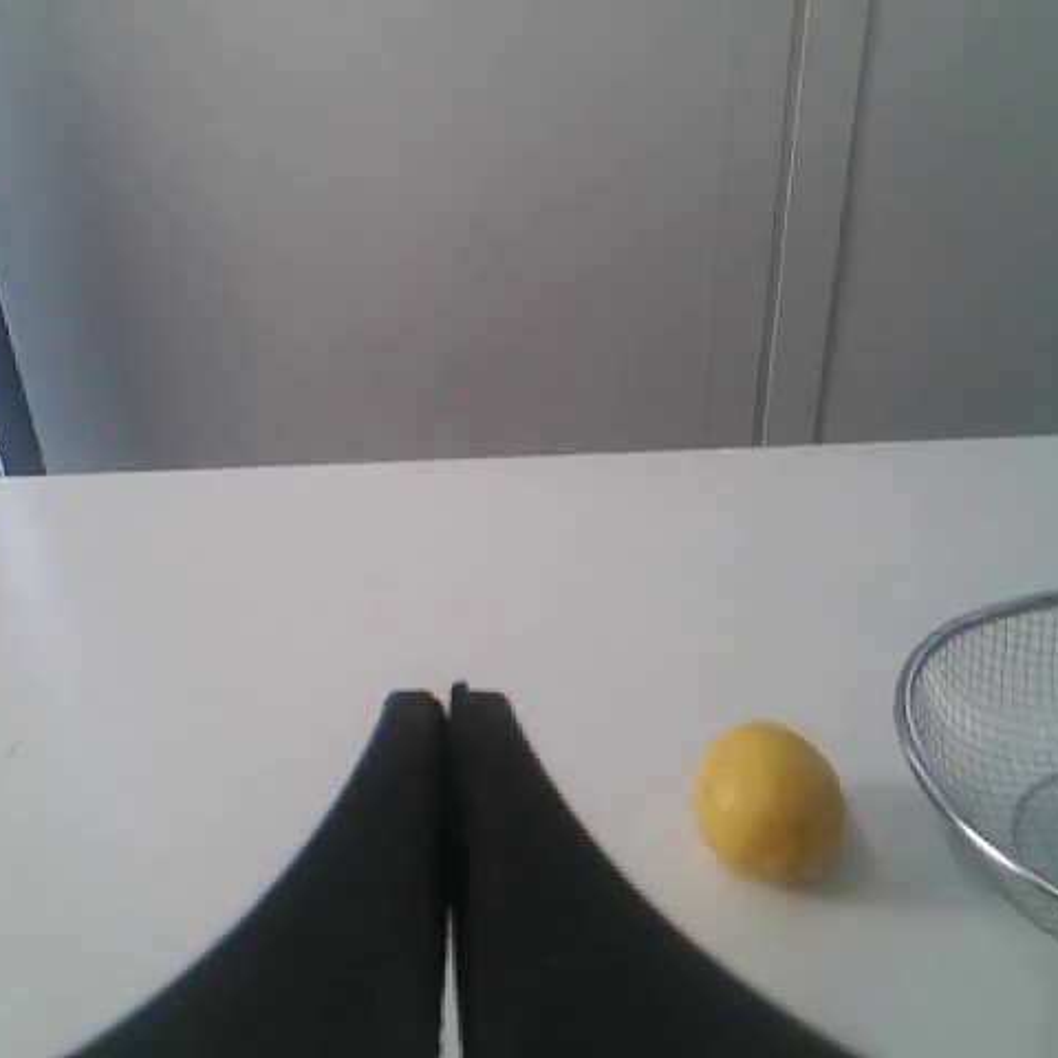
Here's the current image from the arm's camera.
> Grasp planning: width of the lemon?
2.2 inches.
> Give me the range from the camera to the lemon.
15.8 inches.
